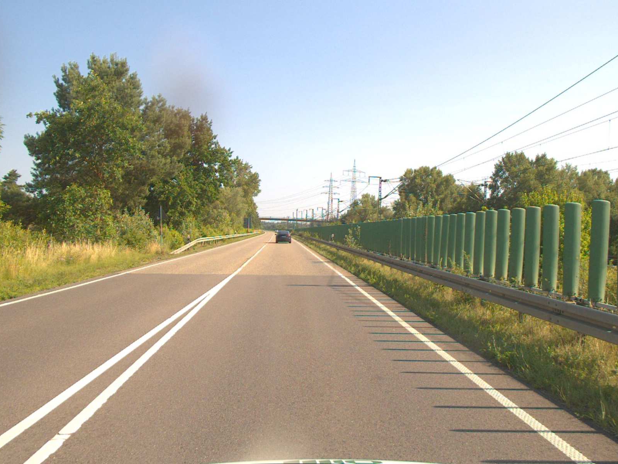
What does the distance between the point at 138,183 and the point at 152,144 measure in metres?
3.23

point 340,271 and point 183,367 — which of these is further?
point 340,271

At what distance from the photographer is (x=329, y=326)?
10.1 m

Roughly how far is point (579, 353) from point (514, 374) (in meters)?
1.04

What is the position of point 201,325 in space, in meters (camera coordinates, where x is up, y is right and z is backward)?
(-1.42, -1.71, -9.92)

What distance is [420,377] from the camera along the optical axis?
665 centimetres

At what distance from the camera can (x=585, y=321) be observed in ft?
24.0

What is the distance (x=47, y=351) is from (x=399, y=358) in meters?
4.39

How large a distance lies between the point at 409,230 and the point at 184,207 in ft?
146

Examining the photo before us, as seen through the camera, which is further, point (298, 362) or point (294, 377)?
point (298, 362)

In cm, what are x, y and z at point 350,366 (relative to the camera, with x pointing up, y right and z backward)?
(-146, 47, -709)

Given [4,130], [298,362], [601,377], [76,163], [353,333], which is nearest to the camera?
[601,377]

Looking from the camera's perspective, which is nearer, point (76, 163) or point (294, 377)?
point (294, 377)

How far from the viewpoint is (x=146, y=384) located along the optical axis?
618 cm

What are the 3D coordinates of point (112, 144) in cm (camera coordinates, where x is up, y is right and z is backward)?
(428, -1005, -3179)

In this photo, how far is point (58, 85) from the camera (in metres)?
34.8

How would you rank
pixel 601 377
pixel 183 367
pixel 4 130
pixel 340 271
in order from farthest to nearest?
pixel 340 271 > pixel 4 130 > pixel 183 367 > pixel 601 377

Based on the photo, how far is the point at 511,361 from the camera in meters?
7.34

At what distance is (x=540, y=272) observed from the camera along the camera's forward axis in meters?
9.62

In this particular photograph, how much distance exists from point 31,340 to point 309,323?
4.23 m

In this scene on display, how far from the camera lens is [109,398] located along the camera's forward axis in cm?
569

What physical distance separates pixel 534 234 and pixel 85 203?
25.1 m

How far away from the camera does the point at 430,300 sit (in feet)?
40.6
